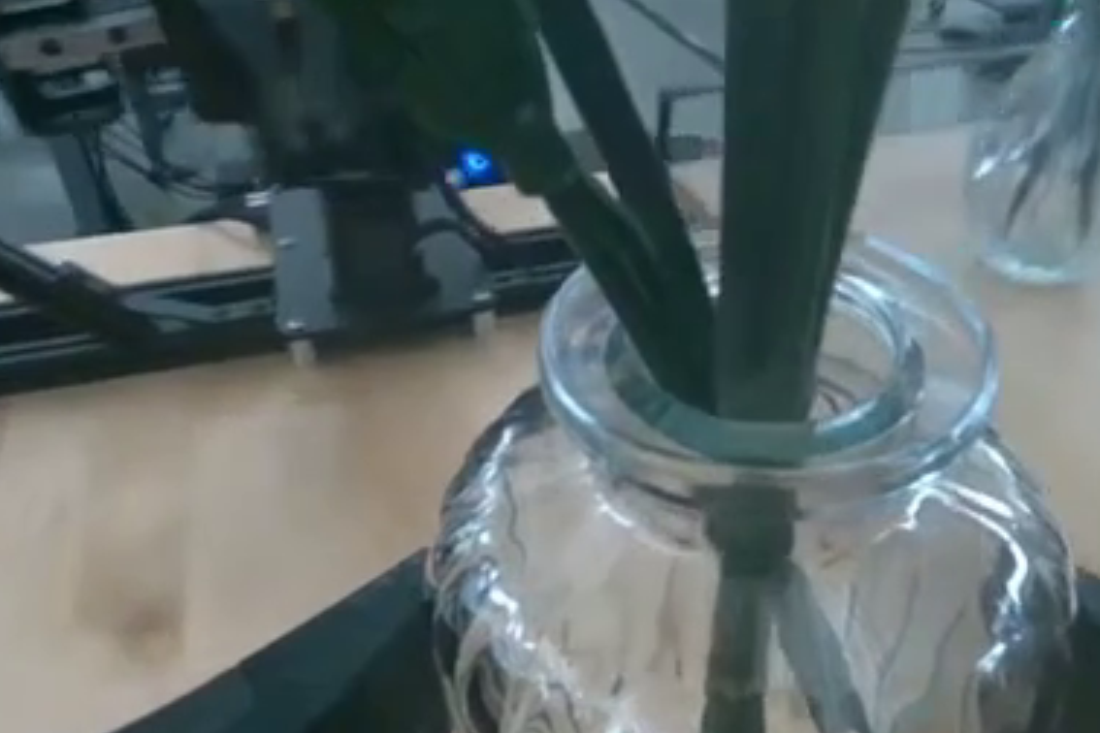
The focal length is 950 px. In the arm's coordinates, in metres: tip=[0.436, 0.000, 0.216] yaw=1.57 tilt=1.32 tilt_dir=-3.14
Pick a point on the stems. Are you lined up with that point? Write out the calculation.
Stems: at (784, 190)
Going straight down, the gripper lands: below the picture
Gap right in the picture ≈ 0.001 m
Gap up in the picture ≈ -0.016 m (measured parallel to the ground, though from here the point appears above the landing spot)
Picture right, in the arm's axes = (cos(yaw), sin(yaw)) = (cos(1.57), sin(1.57)) = (0.001, 1.000)
Picture up, in the arm's axes = (-sin(yaw), cos(yaw)) = (-1.000, 0.001)
Move = gap right · picture right + gap up · picture up = 0.001 · (0.001, 1.000) + (-0.016) · (-1.000, 0.001) = (0.016, 0.001) m
New position = tip + move = (0.436, 0.000) + (0.016, 0.001) = (0.452, 0.001) m
Distance to move = √(0.016² + 0.001²) = 0.016 m
Lined up (within 0.02 m)? 0.016 < 0.02, so yes
